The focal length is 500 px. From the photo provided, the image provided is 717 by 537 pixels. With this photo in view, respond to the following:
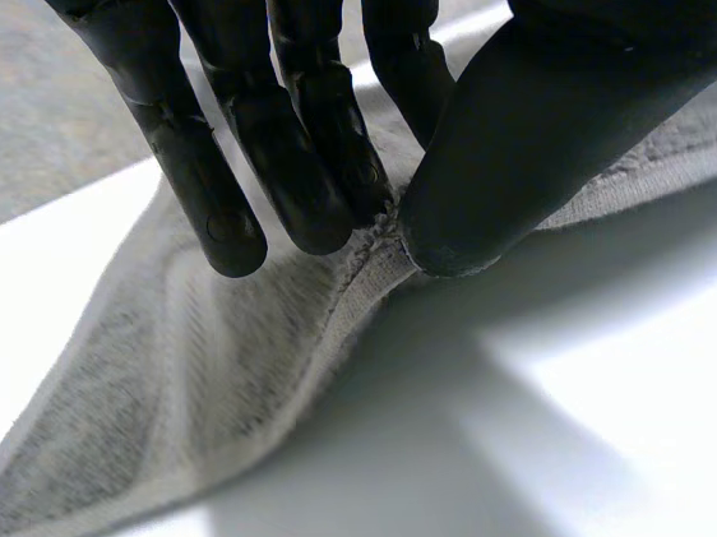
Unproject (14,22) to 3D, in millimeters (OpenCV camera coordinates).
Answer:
(-376, -270, 555)

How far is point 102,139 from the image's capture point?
62.9 cm

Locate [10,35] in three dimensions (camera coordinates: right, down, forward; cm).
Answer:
(-38.2, -25.7, 55.8)

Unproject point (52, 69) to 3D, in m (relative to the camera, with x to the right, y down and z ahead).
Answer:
(-0.352, -0.230, 0.583)

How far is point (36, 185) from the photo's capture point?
618mm

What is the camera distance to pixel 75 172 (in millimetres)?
629

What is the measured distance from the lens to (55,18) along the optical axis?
0.568 metres

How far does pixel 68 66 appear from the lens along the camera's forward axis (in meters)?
0.589

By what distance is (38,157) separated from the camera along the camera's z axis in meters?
0.609

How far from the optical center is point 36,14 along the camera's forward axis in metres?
0.560

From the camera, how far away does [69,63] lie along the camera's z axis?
1.928ft

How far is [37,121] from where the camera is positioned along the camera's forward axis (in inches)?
23.45

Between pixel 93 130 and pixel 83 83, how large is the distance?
55 mm
